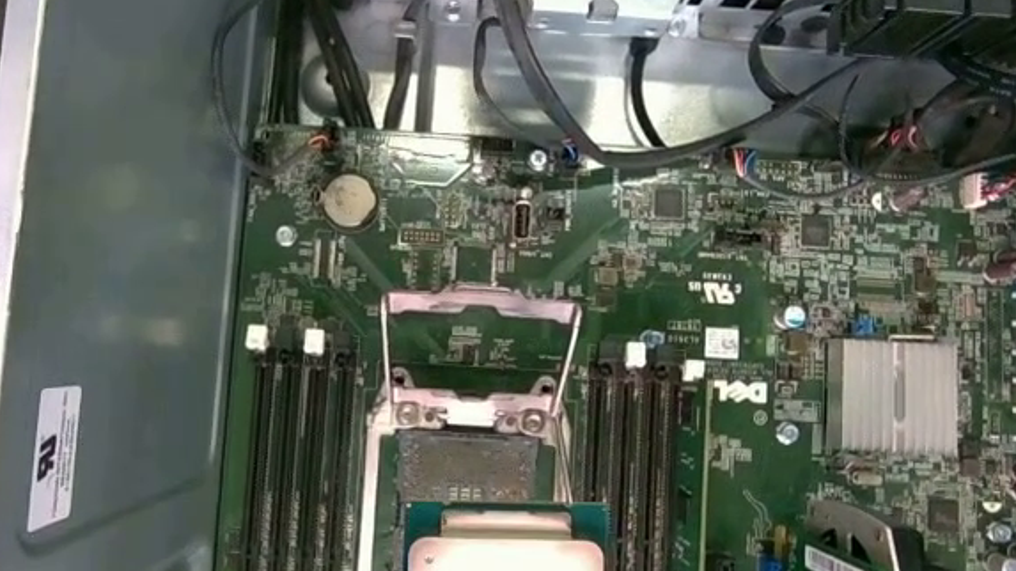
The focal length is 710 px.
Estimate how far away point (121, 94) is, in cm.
16.8
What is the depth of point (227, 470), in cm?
26.1
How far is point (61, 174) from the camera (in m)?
0.145
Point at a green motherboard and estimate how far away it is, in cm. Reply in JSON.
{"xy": [704, 435], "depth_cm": 23.4}
